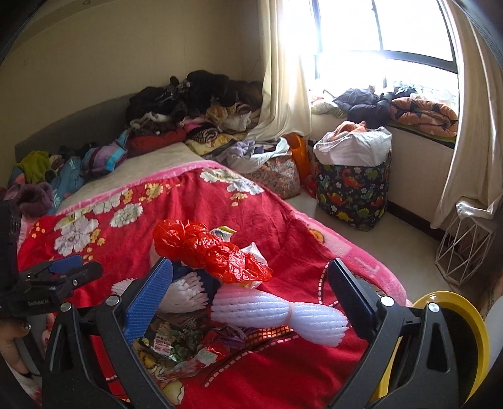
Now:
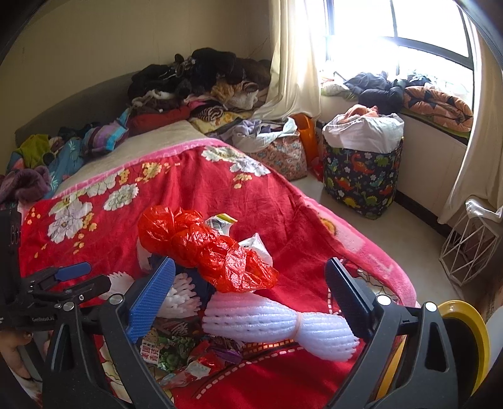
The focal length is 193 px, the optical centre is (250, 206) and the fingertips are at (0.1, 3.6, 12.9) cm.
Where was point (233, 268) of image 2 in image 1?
[235, 265]
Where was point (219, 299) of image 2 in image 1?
[224, 291]
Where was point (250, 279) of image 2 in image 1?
[249, 273]
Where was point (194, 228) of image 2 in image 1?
[202, 235]
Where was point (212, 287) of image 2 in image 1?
[217, 282]
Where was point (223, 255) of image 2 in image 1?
[226, 257]
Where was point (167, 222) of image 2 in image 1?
[178, 232]
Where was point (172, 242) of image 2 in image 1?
[184, 246]
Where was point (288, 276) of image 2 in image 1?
[282, 279]
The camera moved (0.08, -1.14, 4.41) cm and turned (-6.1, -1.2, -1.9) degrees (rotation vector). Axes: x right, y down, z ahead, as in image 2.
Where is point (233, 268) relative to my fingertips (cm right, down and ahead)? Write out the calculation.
Same point in image 1: (235, 265)
Lens distortion: small
Corrected for the turn = (235, 265) rotated by (6.1, 1.2, 1.9) degrees = (238, 243)
Shift in y = 243 - 268 = -25 px
Pixels from centre = 243 - 206 = 37 px
Depth = (focal length * move down - pixels from centre * move ahead) / shift = (193 * (-1.14) - 37 * 4.41) / (-25) = (-220.02 - 163.17) / (-25) = -383.19 / (-25) = 15.3 cm
Right of the camera ~ -1.4 cm
Down from the camera ~ 5.1 cm
From the fingertips = (right, down, depth) - fingertips = (-1.4, 5.1, 15.3) - (0.1, 3.6, 12.9) = (-1.5, 1.5, 2.4) cm
Between the fingers? no
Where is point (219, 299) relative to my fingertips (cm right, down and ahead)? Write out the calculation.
Same point in image 1: (224, 291)
Lens distortion: small
Corrected for the turn = (224, 291) rotated by (6.1, 1.2, 1.9) degrees = (227, 267)
Shift in y = 267 - 299 = -32 px
Pixels from centre = 267 - 206 = 61 px
Depth = (focal length * move down - pixels from centre * move ahead) / shift = (193 * (-1.14) - 61 * 4.41) / (-32) = (-220.02 - 269.01) / (-32) = -489.03 / (-32) = 15.3 cm
Right of the camera ~ -2.7 cm
Down from the camera ~ 8.1 cm
From the fingertips = (right, down, depth) - fingertips = (-2.7, 8.1, 15.3) - (0.1, 3.6, 12.9) = (-2.8, 4.5, 2.4) cm
Between the fingers? no
